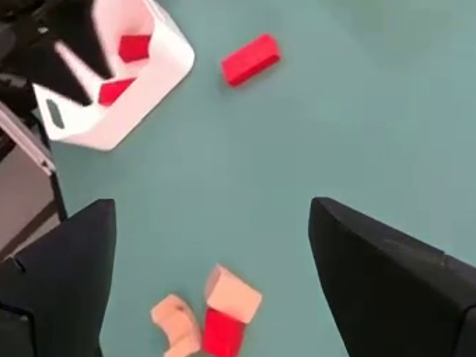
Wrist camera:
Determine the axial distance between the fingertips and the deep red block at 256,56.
around 38 centimetres
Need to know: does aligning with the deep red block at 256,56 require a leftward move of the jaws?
no
